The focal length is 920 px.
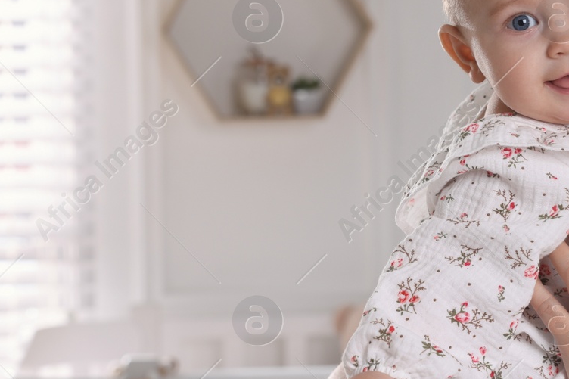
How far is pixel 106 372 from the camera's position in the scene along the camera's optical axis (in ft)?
9.78

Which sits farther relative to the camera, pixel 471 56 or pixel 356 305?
pixel 356 305

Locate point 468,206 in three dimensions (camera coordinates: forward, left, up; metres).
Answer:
(0.98, -0.20, -0.02)

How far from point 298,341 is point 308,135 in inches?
25.9

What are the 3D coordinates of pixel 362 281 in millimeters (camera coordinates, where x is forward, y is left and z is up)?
(2987, -251, -296)

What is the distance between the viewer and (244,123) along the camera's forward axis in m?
3.00

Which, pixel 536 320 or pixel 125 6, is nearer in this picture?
pixel 536 320

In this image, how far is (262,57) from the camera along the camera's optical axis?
2.96 m

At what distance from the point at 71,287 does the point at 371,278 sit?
36.7 inches

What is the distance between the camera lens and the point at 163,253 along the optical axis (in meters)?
3.02

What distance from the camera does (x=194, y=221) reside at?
3008 mm

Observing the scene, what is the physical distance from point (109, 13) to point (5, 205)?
666 millimetres

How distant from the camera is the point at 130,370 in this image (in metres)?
1.87

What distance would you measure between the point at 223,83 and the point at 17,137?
0.63 meters

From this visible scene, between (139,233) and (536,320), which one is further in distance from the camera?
(139,233)

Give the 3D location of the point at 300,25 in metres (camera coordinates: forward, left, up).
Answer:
(2.94, -0.05, 0.52)

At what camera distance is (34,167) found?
9.67 feet

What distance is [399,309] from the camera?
94cm

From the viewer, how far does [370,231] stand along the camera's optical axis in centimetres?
295

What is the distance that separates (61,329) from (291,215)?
0.76m

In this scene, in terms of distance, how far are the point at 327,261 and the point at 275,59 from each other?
67 cm
